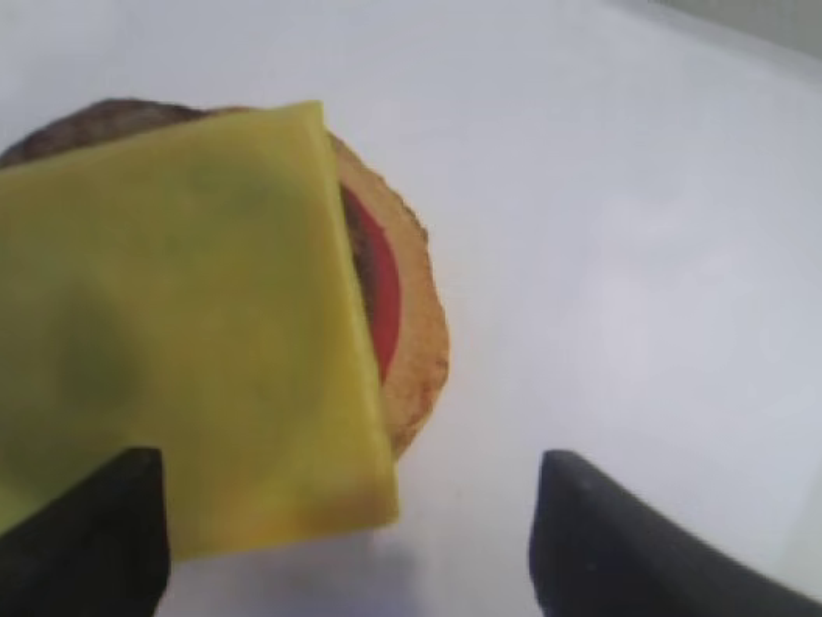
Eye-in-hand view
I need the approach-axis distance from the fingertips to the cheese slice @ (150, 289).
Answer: 1.4 in
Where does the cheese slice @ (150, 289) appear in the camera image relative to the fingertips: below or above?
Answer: above
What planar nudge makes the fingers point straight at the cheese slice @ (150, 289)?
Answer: 1.5 in left, 1.0 in up
